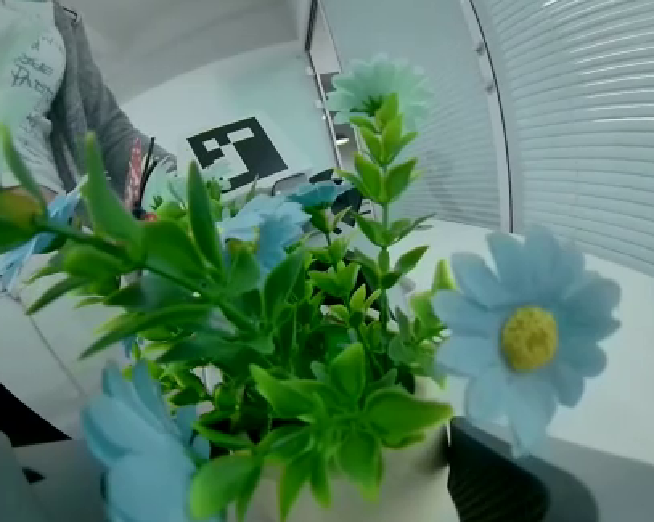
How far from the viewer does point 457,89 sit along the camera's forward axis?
574mm

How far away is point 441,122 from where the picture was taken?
0.700m

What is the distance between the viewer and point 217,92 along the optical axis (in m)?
2.170

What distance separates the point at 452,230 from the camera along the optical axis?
561 millimetres

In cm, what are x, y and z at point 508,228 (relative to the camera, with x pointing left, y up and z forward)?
(-44.6, 9.4, 52.4)

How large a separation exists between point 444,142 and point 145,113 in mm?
2890

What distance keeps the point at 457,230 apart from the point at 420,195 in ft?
1.540

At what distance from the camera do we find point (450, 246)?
0.449m

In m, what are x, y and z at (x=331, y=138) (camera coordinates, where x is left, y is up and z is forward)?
(-0.040, 1.217, 2.358)

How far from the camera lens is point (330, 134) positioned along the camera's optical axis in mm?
2349

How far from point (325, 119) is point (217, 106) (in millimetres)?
1078

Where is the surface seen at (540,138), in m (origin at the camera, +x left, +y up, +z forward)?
(-0.436, 0.275, 0.392)

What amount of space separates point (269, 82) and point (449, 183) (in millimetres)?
2308

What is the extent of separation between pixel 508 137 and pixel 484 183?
15.8 cm

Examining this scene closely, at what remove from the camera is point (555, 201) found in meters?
0.399

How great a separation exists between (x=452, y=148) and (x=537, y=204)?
0.336m

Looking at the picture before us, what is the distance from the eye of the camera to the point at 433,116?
2.382 ft

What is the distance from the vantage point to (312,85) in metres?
2.236
